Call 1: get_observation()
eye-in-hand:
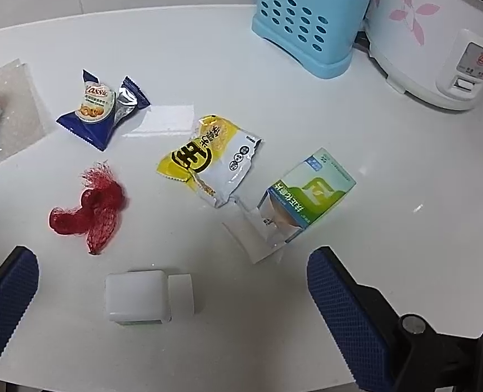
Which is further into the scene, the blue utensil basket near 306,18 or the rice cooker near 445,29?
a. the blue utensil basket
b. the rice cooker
a. the blue utensil basket
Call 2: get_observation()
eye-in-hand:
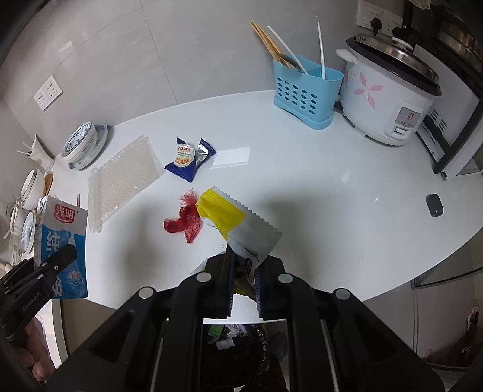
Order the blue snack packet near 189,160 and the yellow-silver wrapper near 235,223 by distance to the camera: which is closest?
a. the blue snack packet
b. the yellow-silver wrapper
b. the yellow-silver wrapper
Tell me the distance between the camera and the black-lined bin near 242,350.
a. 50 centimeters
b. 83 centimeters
a. 50 centimeters
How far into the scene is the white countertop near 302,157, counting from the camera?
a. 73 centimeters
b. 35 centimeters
b. 35 centimeters
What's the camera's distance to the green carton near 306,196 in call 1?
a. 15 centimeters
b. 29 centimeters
b. 29 centimeters
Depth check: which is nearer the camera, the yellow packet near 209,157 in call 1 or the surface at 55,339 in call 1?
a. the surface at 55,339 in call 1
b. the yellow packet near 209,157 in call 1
a. the surface at 55,339 in call 1
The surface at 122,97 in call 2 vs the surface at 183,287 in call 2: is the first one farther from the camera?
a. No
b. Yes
b. Yes
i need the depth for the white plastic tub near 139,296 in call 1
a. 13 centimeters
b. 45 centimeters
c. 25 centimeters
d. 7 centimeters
c. 25 centimeters
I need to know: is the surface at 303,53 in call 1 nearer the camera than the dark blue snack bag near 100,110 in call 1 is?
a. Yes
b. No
b. No
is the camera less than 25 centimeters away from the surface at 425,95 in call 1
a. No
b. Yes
a. No
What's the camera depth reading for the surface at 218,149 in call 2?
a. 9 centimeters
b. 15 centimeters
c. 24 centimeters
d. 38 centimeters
d. 38 centimeters
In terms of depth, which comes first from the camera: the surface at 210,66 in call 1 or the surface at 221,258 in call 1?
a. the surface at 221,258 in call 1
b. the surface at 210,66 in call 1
a. the surface at 221,258 in call 1
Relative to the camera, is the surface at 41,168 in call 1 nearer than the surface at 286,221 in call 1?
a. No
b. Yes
a. No
